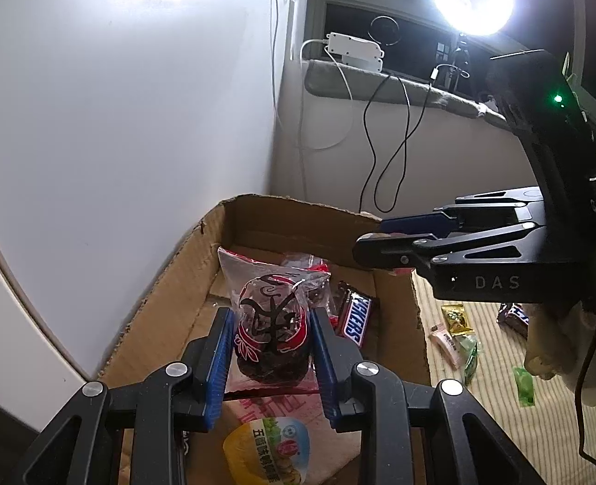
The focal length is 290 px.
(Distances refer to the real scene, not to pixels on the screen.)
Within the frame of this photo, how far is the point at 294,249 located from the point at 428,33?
149.7 centimetres

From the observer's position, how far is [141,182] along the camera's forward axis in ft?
0.479

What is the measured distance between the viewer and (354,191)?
686 mm

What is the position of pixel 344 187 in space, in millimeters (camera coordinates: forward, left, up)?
(684, -116, 133)

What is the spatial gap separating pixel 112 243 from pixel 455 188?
720 mm

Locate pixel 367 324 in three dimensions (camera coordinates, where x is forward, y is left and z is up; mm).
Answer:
(229, -59, -68)

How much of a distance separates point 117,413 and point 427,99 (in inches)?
26.91

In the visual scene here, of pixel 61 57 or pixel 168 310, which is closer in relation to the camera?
pixel 61 57

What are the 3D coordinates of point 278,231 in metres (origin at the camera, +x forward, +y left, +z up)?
(0.290, 0.019, 0.011)

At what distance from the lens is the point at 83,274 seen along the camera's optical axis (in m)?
0.105

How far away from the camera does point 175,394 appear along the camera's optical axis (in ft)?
0.224

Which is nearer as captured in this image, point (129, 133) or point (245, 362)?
point (245, 362)

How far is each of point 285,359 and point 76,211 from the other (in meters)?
0.108

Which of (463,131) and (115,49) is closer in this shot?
(115,49)

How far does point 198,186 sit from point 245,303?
16.1cm

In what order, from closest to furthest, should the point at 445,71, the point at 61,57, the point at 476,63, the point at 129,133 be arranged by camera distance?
the point at 61,57 < the point at 129,133 < the point at 445,71 < the point at 476,63

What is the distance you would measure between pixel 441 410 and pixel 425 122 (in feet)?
2.090

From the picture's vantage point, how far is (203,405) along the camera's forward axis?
6.7cm

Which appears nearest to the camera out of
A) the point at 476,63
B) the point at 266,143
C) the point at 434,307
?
the point at 434,307

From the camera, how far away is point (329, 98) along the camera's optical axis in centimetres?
56.2

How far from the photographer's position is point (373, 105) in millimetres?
557

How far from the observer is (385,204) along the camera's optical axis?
2.257ft

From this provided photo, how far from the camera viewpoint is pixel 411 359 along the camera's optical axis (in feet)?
0.535
